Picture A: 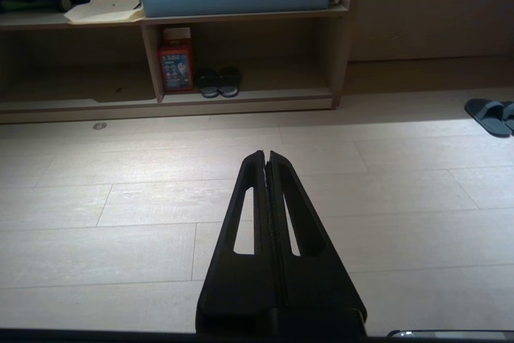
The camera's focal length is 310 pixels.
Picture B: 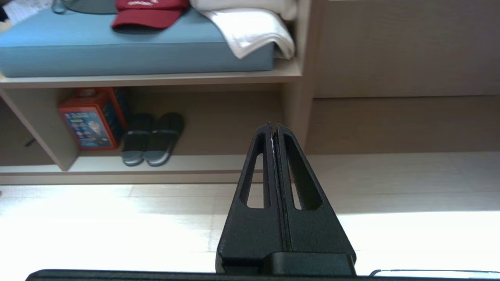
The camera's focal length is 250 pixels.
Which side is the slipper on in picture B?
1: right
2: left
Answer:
2
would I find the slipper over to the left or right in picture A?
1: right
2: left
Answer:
1
